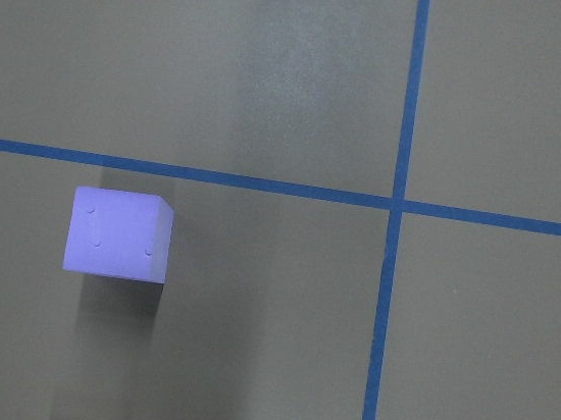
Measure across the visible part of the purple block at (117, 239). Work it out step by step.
True span ≈ 6.0 cm
Edges: (113, 277), (124, 192)
Apparent span = sqrt((124 - 113)^2 + (277 - 192)^2) = 86 px
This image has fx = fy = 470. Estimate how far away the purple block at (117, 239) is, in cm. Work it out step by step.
Distance from the camera = focal length * true span / apparent span = 470 * 6.0 / 86 = 32.8 cm
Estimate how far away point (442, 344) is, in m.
0.372
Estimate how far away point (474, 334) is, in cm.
37.2
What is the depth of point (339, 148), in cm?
39.4
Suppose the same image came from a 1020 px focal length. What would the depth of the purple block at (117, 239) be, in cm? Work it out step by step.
Distance from the camera = focal length * true span / apparent span = 1020 * 6.0 / 86 = 71.2 cm
